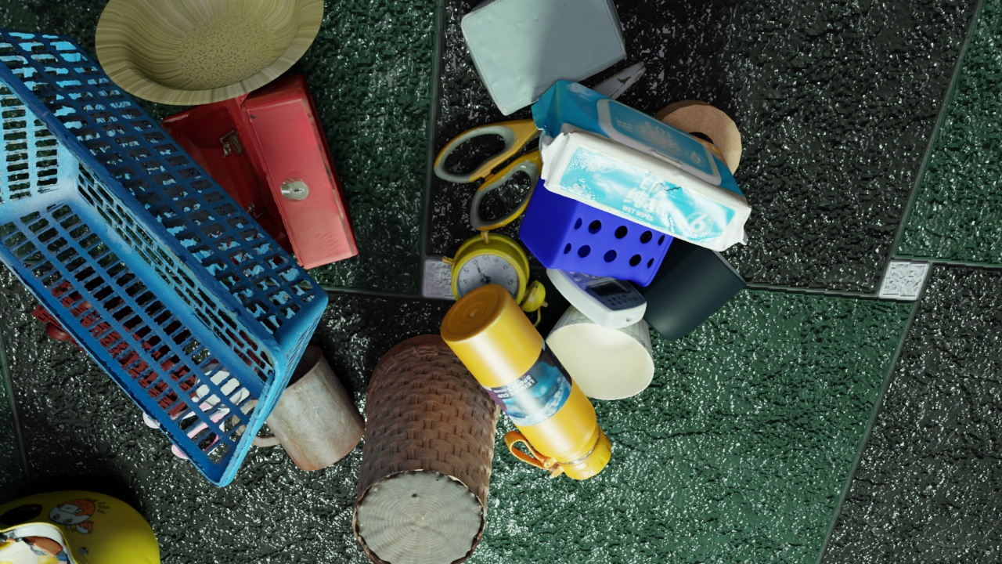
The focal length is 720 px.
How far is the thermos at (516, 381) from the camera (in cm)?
72.6
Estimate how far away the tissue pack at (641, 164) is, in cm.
62.9
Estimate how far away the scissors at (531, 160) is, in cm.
69.1
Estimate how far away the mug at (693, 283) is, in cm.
73.3
